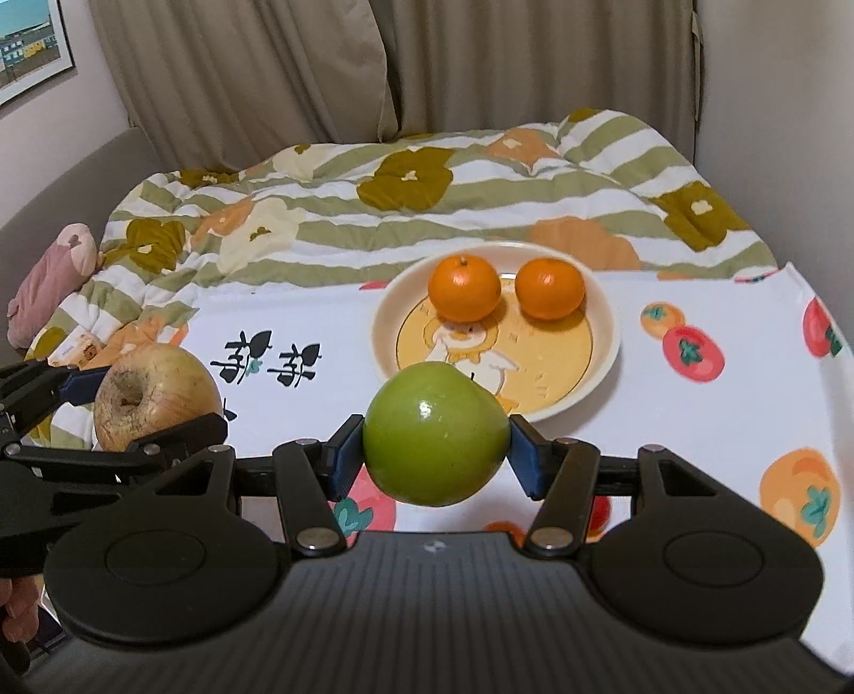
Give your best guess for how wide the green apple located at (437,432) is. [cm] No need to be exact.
5
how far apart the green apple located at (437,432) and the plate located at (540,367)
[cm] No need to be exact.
20
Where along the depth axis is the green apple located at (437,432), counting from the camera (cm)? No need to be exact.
11
